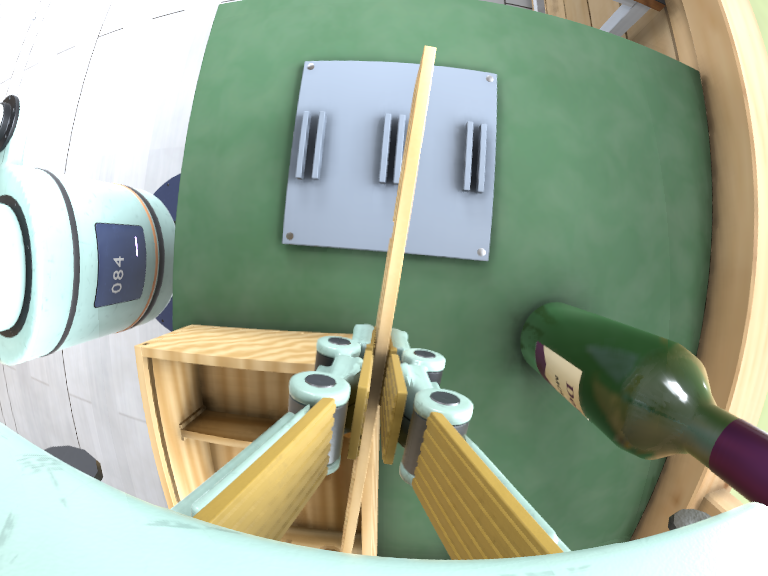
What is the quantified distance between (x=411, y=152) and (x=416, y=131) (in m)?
0.011

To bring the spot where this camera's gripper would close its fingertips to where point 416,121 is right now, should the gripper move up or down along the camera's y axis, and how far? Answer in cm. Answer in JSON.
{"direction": "up", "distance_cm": 12.1}

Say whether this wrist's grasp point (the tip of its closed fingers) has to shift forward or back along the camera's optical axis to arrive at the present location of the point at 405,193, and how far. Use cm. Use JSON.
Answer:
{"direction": "back", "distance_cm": 3.1}

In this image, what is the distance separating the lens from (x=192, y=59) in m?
1.109

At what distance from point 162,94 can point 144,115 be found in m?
0.114

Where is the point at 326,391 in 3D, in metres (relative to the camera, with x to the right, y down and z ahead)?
(-0.018, 0.033, 0.112)

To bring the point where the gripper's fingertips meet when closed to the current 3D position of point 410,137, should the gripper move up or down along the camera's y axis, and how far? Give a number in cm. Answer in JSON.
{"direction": "up", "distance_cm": 11.3}

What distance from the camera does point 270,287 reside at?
0.364 meters

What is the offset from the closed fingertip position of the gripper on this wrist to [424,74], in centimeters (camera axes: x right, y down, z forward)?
(2.4, -14.6, -3.9)

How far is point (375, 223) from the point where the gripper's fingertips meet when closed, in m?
0.182

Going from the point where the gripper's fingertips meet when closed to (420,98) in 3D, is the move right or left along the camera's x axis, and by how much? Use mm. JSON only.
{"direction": "right", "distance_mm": 21}

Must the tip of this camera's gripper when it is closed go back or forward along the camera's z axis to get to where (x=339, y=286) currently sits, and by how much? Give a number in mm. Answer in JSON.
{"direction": "forward", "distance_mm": 165}

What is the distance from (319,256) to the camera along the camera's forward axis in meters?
0.359

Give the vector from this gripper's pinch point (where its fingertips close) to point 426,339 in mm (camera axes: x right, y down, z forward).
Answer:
(47, 10, 166)

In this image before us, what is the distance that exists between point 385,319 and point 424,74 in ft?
0.400

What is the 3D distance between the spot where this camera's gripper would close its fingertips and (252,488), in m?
0.134

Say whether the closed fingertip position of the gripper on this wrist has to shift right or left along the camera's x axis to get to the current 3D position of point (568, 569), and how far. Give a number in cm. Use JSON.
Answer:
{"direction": "right", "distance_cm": 2.2}

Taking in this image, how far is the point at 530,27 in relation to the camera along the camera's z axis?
322 millimetres

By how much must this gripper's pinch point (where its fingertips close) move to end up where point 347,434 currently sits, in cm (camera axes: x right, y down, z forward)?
(-3.4, 11.1, 16.3)

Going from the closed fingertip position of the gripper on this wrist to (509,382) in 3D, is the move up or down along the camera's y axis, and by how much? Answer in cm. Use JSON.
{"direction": "down", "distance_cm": 5.8}
